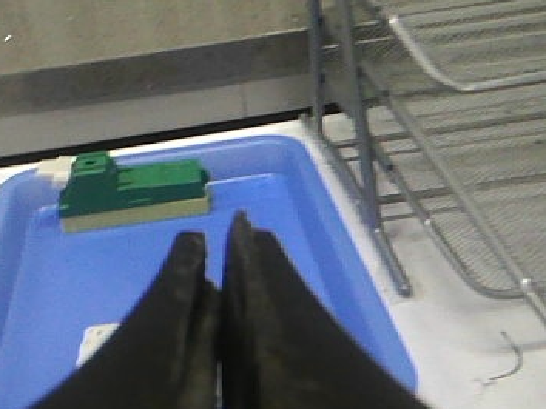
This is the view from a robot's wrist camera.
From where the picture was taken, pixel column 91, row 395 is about 7 cm away.
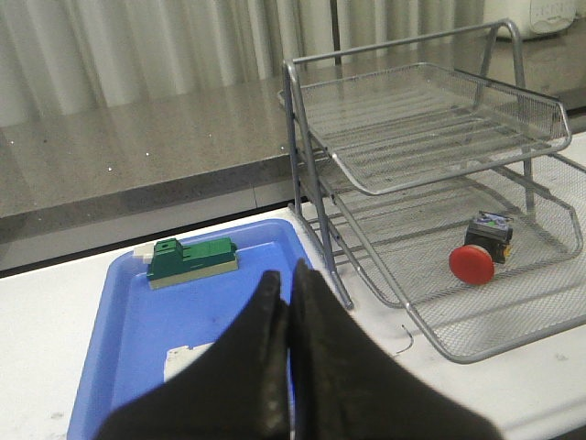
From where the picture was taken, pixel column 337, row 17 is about 127 cm away.
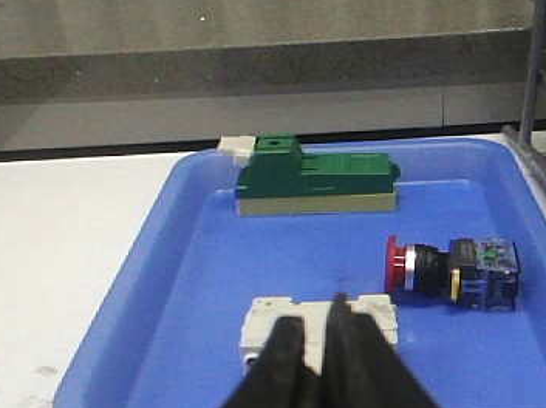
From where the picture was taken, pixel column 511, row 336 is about 41 cm away.
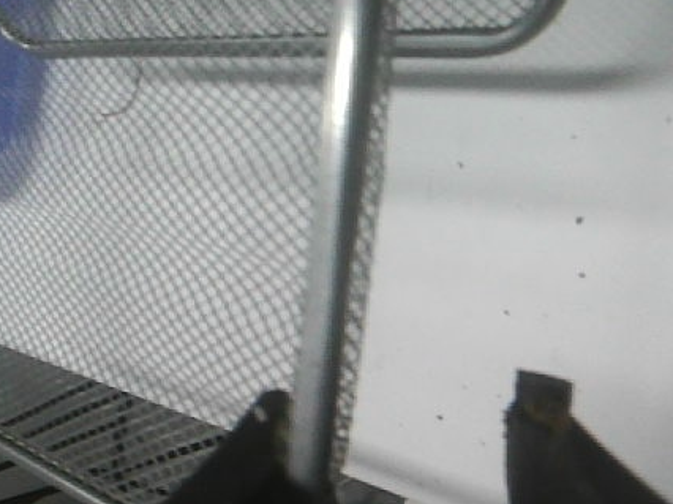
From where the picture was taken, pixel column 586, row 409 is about 20 cm away.
